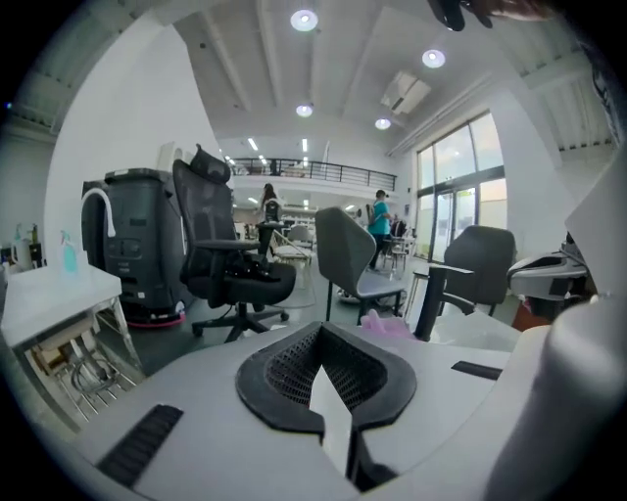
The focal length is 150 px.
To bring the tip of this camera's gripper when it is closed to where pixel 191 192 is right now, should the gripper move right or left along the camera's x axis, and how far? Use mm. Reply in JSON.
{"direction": "left", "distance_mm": 633}

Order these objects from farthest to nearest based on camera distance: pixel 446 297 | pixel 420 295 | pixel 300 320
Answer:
pixel 420 295 → pixel 300 320 → pixel 446 297

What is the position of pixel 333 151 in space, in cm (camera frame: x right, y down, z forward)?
(61.5, -408.3, 547.0)

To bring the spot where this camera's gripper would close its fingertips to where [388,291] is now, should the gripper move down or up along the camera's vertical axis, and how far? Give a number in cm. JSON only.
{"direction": "down", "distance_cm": 16.5}

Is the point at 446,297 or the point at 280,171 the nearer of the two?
the point at 446,297

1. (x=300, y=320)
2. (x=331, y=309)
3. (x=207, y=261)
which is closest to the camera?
(x=207, y=261)

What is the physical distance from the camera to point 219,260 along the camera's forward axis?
46.5cm

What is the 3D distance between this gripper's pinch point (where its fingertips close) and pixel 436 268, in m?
0.289

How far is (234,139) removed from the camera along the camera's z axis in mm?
5063

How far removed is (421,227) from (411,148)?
3285mm

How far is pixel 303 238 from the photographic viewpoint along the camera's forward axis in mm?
2576

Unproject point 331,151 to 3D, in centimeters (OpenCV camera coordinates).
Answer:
(53.2, -407.2, 545.9)

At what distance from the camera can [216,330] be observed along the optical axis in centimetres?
79.8

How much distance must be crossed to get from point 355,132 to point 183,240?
705.1 centimetres

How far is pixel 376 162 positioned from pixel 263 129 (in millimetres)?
5017

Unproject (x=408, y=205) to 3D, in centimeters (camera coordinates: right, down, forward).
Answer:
(351.4, -171.8, 521.0)

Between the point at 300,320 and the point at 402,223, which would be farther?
the point at 402,223

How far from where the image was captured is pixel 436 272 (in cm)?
26.6

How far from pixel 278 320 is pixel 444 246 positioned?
17.048 ft

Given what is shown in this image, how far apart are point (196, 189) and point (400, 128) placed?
749.0 centimetres

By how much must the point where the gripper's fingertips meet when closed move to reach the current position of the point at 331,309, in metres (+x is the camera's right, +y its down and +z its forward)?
(0.113, 0.513, 1.218)

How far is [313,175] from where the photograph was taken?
18.635ft

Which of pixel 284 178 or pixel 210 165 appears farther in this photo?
pixel 284 178

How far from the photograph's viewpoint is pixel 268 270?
30.48 inches

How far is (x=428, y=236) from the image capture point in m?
4.562

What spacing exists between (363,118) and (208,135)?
564.7cm

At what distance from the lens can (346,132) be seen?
17.187 ft
